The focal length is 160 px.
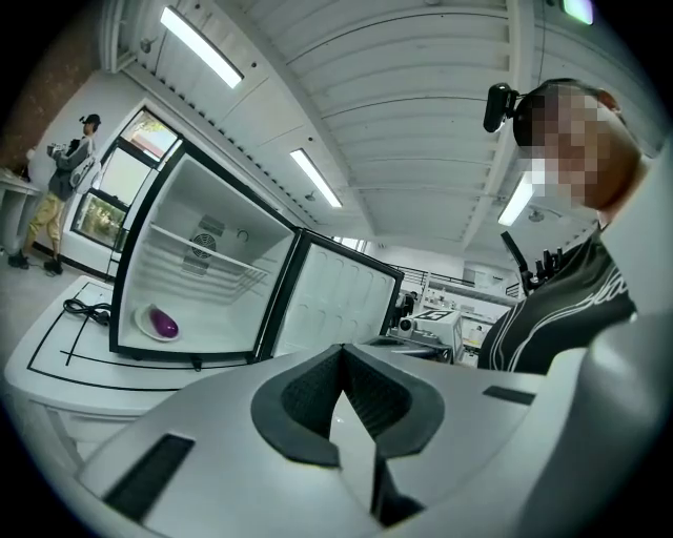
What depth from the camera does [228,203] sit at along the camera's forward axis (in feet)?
1.249

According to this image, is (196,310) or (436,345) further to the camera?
(196,310)

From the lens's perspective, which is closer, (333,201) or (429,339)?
(429,339)

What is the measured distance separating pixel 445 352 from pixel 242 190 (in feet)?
1.729

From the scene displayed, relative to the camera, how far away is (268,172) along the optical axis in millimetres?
2920

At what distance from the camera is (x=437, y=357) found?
0.569ft

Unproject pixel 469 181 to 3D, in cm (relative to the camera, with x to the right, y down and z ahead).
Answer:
(169.8, -112.9, 156.7)

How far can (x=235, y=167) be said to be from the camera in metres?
2.521

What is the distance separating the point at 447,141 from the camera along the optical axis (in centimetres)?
124.2

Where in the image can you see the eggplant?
(160, 323)

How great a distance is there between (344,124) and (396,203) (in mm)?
1586

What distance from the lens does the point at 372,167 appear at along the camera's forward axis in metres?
2.073

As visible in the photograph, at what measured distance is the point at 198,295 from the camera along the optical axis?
0.461 metres

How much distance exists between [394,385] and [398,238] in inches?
151.57

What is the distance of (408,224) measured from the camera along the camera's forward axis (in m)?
3.110

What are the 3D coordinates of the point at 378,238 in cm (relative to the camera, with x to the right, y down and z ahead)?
(97.2, -74.1, 382.2)

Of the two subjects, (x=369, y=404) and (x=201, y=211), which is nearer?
(x=369, y=404)

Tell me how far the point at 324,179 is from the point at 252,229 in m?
2.018
